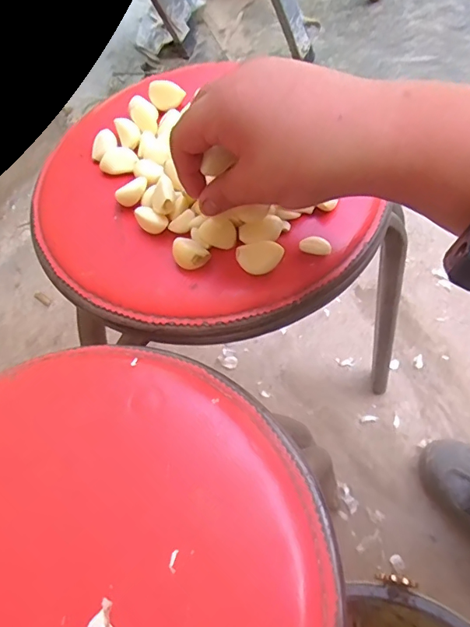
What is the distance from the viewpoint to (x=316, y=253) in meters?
0.337

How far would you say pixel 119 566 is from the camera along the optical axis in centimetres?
25.4

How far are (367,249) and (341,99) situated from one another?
0.138 m

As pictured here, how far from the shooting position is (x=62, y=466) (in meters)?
0.291

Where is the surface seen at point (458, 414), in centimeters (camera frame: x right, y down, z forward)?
(32.7, 14.7, 71.5)

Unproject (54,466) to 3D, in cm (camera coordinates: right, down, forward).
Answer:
(-10.8, 9.1, 29.1)

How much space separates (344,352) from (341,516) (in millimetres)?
243

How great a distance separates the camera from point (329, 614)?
240mm

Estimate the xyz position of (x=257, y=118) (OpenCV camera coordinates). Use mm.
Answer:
(12, -98, 246)

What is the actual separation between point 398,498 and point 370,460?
0.059 m

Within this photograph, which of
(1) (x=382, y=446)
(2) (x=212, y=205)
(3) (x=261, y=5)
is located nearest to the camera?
(2) (x=212, y=205)

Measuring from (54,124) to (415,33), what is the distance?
937 millimetres

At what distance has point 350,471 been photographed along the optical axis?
0.685 metres

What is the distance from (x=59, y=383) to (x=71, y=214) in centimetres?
14.4

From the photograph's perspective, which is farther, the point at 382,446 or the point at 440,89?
the point at 382,446

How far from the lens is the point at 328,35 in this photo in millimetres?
1304

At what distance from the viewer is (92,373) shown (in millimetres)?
317

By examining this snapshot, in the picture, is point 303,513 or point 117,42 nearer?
point 303,513

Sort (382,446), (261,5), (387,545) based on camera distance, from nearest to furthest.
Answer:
(387,545)
(382,446)
(261,5)

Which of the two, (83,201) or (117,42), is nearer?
(83,201)

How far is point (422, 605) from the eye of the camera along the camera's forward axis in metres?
0.366

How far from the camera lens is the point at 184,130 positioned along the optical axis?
0.918ft

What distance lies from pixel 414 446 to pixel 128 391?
52.3cm
